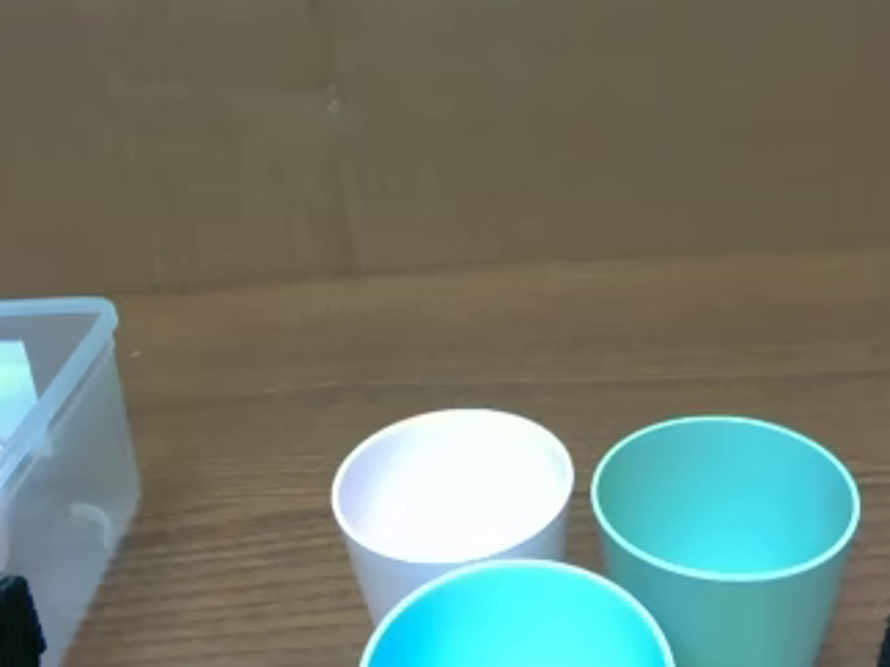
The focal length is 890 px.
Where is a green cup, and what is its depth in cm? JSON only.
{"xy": [721, 495], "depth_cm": 30.6}
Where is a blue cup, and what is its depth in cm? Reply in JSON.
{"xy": [520, 665], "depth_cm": 25.2}
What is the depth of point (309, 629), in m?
0.342
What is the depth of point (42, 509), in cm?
31.8
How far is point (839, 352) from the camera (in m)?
0.487
